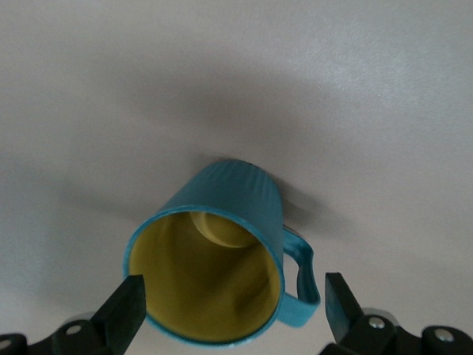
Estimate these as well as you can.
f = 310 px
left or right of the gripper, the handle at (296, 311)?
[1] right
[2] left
1
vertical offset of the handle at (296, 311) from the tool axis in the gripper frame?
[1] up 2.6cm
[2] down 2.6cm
2
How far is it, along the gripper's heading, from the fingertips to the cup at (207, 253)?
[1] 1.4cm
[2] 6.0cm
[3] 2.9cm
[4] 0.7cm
2
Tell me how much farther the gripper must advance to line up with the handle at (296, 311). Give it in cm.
1.1cm.
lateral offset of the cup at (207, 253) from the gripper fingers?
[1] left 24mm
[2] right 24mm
1
